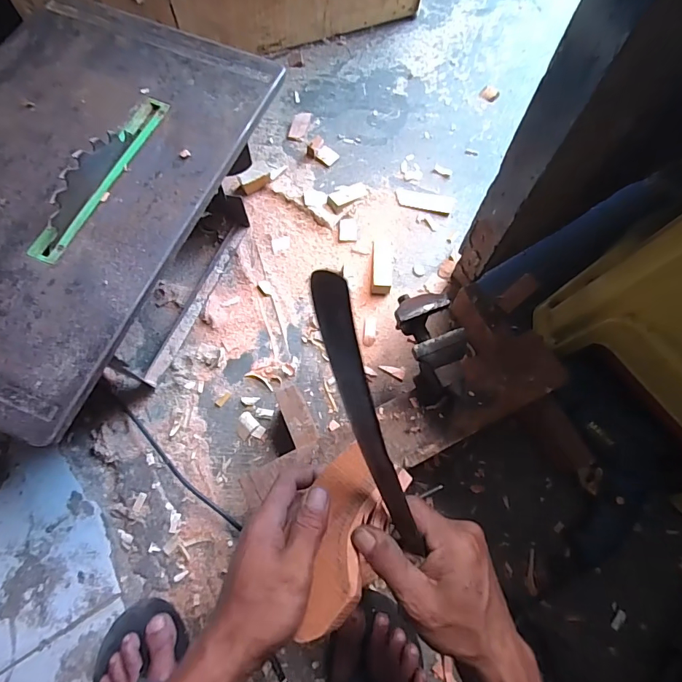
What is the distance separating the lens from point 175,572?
0.542 metres

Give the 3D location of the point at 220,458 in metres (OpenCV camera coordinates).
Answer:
(-0.170, 0.166, 0.593)

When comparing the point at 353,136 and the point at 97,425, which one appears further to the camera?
the point at 353,136

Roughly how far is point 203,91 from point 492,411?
515 mm

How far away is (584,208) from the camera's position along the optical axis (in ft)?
2.095

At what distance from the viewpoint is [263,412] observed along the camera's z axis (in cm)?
61.0

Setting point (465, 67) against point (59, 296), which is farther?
point (465, 67)

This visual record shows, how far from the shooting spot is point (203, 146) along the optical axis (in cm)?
47.2

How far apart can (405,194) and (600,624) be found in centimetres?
67.3

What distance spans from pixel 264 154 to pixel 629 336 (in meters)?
0.637

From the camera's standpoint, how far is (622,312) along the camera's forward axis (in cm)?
48.7

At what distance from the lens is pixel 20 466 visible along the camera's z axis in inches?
22.65

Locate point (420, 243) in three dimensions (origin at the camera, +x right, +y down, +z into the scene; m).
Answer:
(0.134, -0.163, 0.704)

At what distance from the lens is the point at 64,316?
0.400 meters

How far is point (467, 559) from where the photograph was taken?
294 millimetres

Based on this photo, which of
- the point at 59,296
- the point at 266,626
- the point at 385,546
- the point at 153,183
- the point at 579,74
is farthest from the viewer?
the point at 153,183

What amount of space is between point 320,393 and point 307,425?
0.097 meters

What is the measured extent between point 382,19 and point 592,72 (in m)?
0.678

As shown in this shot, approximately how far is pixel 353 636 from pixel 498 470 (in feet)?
0.910

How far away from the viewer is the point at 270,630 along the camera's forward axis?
27.2 centimetres

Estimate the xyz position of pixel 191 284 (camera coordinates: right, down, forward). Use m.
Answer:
(-0.242, -0.092, 0.683)

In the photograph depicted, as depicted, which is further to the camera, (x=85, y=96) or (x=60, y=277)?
(x=85, y=96)

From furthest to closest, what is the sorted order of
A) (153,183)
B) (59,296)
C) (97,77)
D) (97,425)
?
(97,425)
(97,77)
(153,183)
(59,296)
